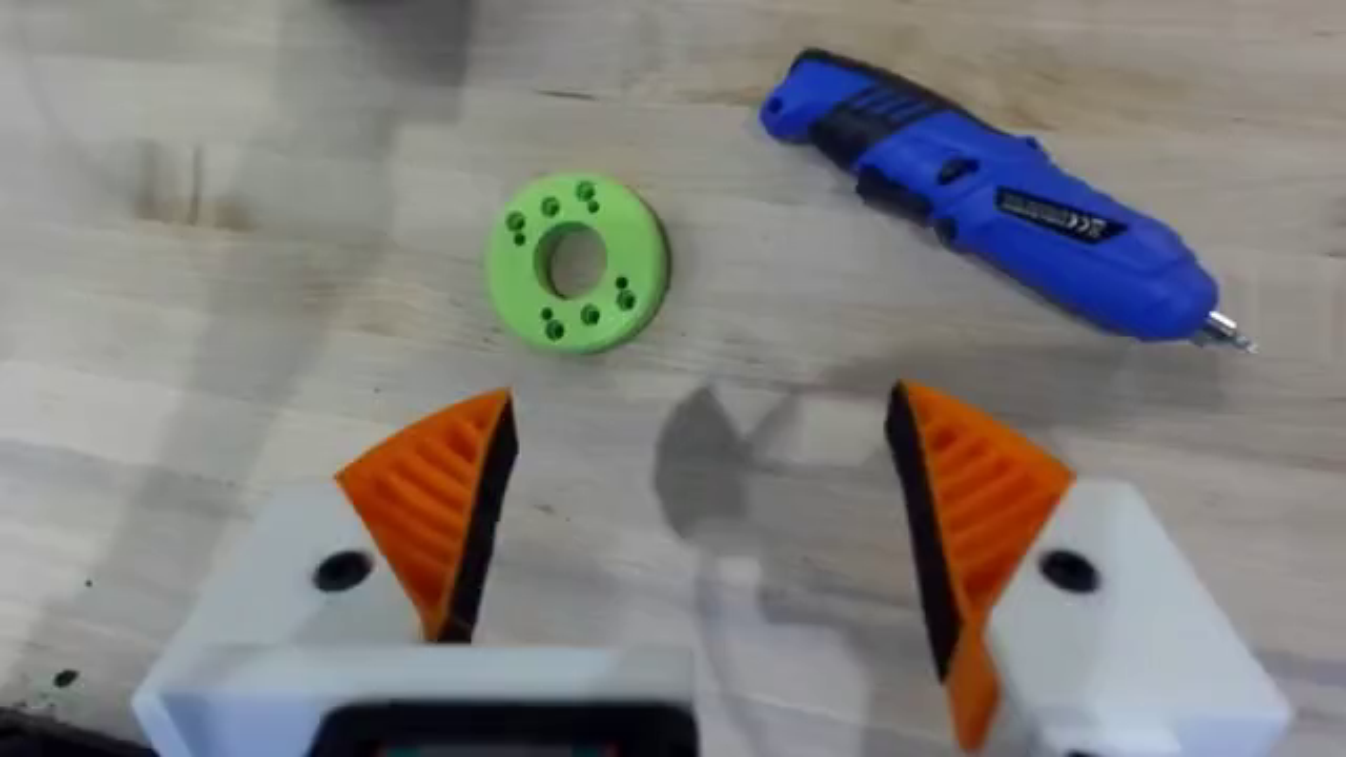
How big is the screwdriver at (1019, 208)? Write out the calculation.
Actual size ≈ 21.8 cm
Edges: (783, 79), (1233, 326)
Size in pixels = sqrt((1233 - 783)^2 + (326 - 79)^2) = 513 px
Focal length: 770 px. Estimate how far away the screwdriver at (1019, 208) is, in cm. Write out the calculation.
Distance from the camera = focal length * actual size / size in pixels = 770 * 21.8 / 513 = 32.7 cm
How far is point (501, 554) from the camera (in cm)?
39.3
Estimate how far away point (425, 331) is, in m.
0.407
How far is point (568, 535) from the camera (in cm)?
38.7
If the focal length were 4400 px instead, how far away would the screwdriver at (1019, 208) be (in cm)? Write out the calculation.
Distance from the camera = focal length * actual size / size in pixels = 4400 * 21.8 / 513 = 187.0 cm
